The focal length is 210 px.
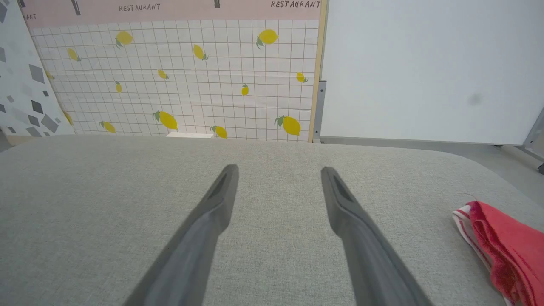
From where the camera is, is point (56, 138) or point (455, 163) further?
point (56, 138)

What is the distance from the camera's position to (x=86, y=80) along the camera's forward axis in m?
0.95

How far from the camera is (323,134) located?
1149 mm

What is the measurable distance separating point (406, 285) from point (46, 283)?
30.1cm

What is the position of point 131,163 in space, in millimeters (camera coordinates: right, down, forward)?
(-248, 20, 365)

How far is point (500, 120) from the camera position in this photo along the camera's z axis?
1003mm

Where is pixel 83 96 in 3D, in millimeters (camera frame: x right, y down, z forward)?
(-919, -275, 987)

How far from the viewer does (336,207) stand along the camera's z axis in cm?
8.2

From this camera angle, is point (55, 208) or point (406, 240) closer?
point (406, 240)

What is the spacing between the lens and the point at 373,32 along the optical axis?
0.88 m

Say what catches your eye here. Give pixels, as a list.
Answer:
- garment (505,247)

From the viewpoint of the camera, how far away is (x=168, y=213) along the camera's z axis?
26.2 centimetres

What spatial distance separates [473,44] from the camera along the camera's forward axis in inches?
33.85

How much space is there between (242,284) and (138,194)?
0.655ft

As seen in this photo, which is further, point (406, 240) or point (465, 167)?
point (465, 167)

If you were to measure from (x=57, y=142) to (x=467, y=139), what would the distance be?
1.66 meters

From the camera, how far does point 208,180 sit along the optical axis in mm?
322

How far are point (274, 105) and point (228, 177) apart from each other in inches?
33.72
